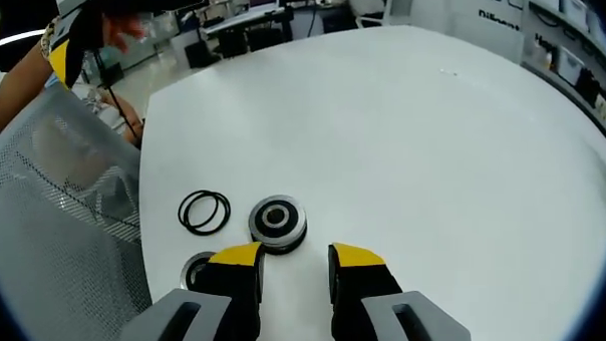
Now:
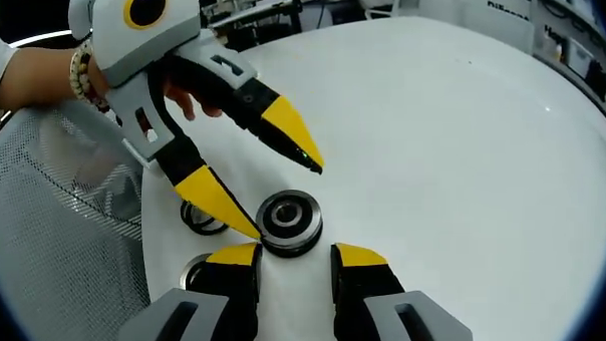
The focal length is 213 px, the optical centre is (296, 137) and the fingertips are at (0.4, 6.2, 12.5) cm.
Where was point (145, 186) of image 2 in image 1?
[142, 186]
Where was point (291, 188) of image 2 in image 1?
[279, 192]
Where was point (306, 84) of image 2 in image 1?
[296, 93]
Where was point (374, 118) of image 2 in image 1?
[360, 128]
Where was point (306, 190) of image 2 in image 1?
[292, 193]
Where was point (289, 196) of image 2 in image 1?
[277, 200]
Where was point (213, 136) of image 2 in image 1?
[203, 141]
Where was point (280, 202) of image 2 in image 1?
[270, 205]
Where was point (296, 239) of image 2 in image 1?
[284, 238]
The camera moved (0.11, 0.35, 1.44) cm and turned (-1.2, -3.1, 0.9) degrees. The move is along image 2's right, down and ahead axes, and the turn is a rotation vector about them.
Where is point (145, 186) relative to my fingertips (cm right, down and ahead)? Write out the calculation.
Match in image 1: (142, 186)
Lens distortion: too large to triangulate
Depth by eye ≈ 19.1 cm
Right of the camera ≈ -17.0 cm
Down from the camera ≈ 5.5 cm
From the fingertips = (right, down, depth) - fingertips = (-17.0, 5.5, 19.1) - (0.4, 6.2, 12.5) = (-17.4, -0.7, 6.6) cm
Between the fingers? no
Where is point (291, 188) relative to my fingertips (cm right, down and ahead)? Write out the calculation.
Match in image 1: (279, 192)
Lens distortion: small
Without the rotation = (279, 192) rotated by (1.2, 3.1, -0.9) degrees = (291, 187)
Shift in y = 187 - 188 = -1 px, too small to triangulate
Depth by eye ≈ 16.7 cm
Right of the camera = (x - centre x) * depth / focal length = (291 - 296) * 16.7 / 213 = -0.4 cm
Down from the camera = (y - centre y) * depth / focal length = (188 - 137) * 16.7 / 213 = 4.0 cm
From the fingertips = (right, down, depth) - fingertips = (-0.4, 4.0, 16.7) - (0.4, 6.2, 12.5) = (-0.8, -2.2, 4.2) cm
Between the fingers? no
